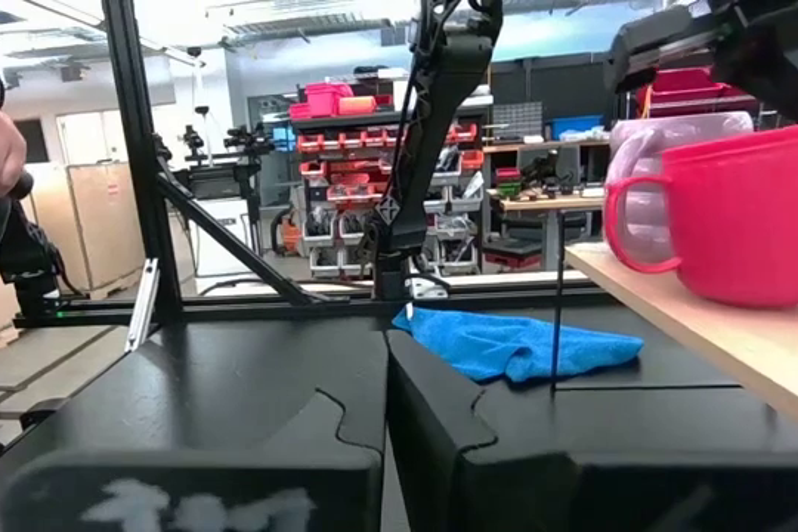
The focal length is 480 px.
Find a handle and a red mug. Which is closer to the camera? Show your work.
Handle: pixel (618, 186), depth ≈ 31.2 cm
Red mug: pixel (733, 179), depth ≈ 22.8 cm
Compare the depths: 22.8 < 31.2
Closer to the camera: red mug
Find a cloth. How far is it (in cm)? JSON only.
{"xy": [492, 346], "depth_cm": 55.5}
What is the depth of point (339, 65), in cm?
448.8
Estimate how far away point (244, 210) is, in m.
3.59
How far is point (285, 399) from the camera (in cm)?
51.5
